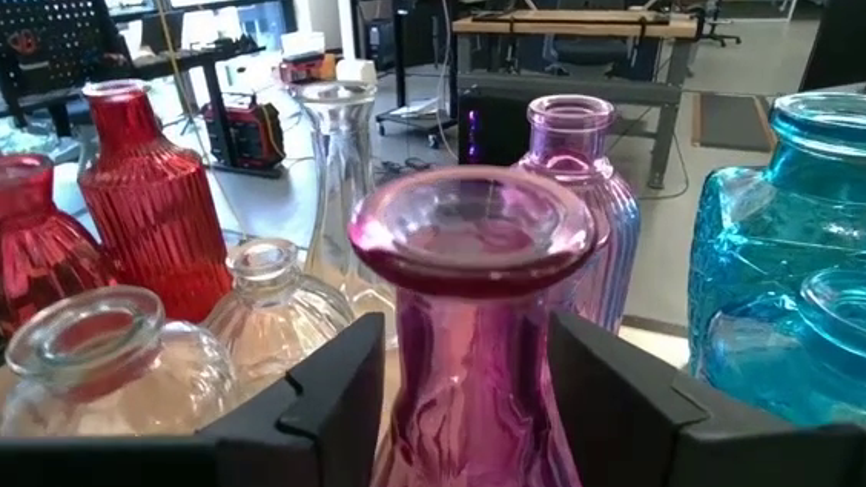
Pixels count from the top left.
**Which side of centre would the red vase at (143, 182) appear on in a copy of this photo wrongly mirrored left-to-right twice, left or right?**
left

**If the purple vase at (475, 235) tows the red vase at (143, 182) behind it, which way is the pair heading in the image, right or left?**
right

